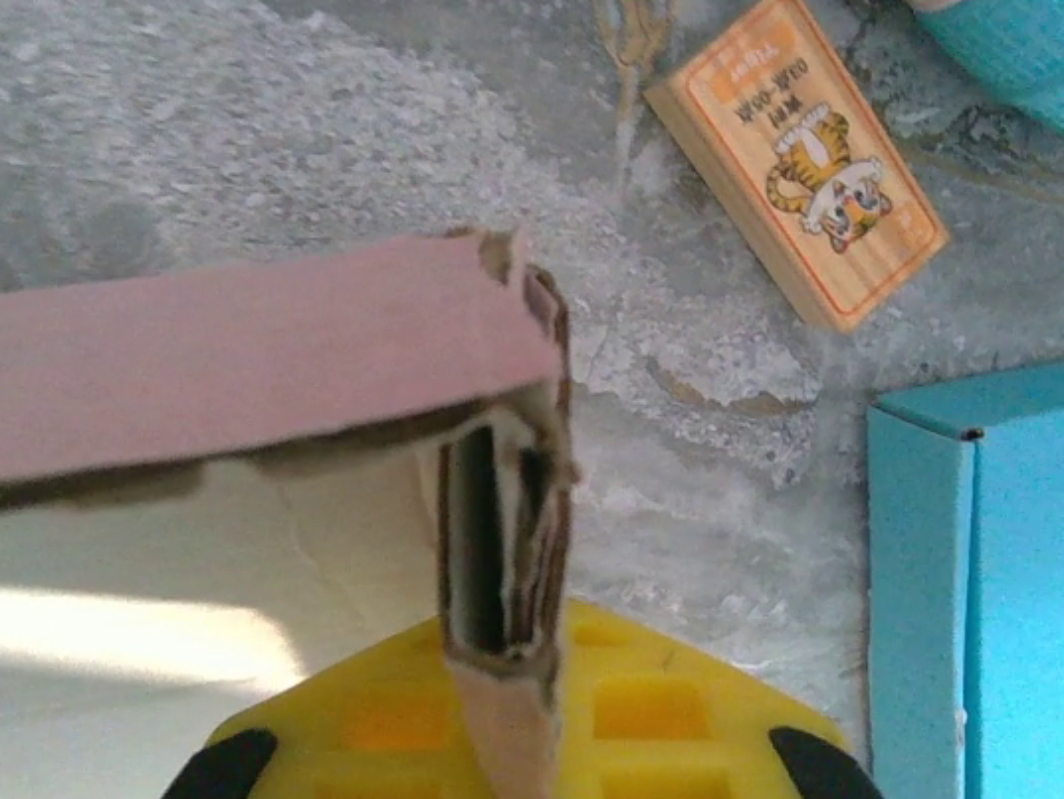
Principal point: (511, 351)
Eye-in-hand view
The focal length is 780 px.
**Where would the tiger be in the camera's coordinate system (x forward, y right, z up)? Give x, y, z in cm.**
(14.4, 6.1, 2.8)

